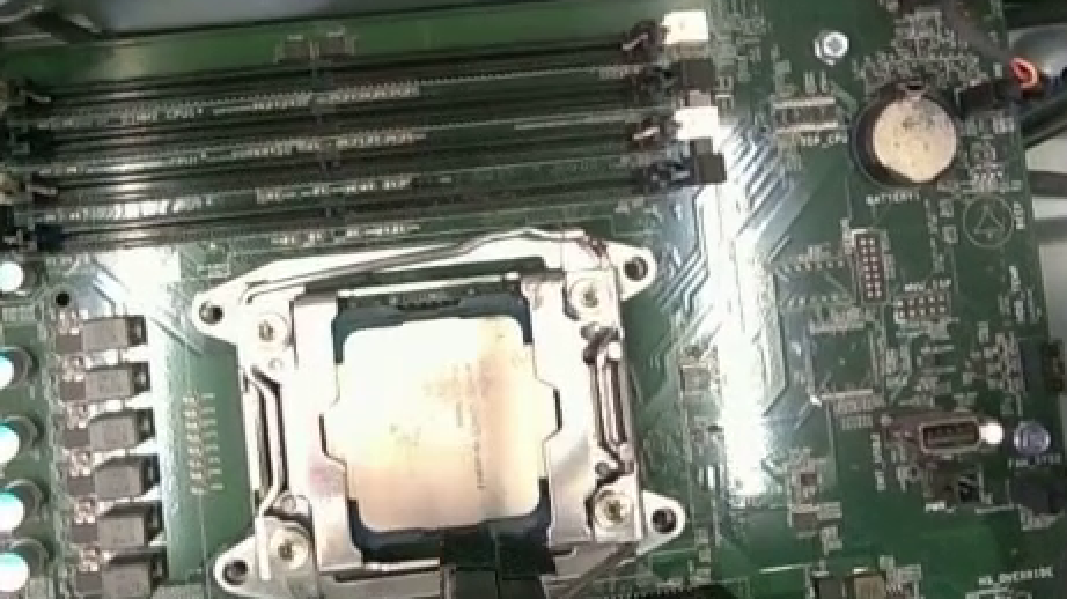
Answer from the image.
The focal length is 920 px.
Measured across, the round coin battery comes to 24 millimetres.
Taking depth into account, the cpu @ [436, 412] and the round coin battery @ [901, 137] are 123 millimetres apart.
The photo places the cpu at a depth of 196 millimetres.
